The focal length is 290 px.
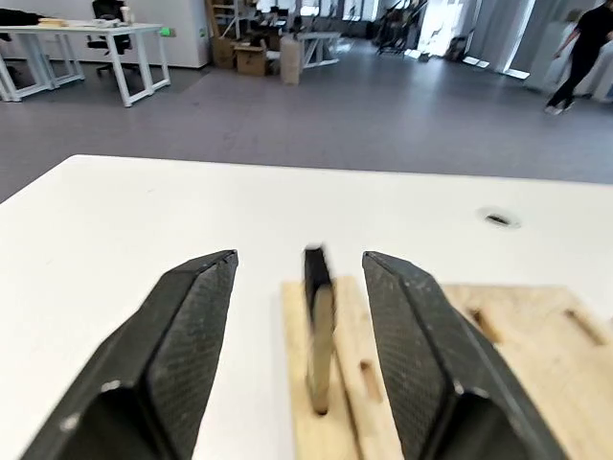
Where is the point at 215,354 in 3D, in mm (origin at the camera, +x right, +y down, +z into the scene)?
(-26, 31, 82)

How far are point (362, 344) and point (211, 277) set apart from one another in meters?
0.171

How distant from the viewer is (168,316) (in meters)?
0.061

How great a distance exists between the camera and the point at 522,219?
0.431 meters

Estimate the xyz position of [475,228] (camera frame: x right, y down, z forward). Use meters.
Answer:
(0.238, -0.023, 0.408)

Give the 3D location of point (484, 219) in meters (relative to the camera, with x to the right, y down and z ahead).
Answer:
(0.261, -0.037, 0.426)

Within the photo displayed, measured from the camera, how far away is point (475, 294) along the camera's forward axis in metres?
0.268

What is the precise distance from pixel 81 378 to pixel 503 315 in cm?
29.3

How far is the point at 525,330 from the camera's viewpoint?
243 millimetres

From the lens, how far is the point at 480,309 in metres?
0.256

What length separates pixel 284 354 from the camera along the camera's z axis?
239 millimetres

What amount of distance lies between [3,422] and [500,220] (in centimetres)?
56.7

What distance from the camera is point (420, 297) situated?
66 mm

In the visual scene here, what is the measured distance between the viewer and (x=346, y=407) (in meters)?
0.188

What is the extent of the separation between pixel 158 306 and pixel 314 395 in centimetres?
14.9

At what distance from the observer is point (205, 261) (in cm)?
8.2
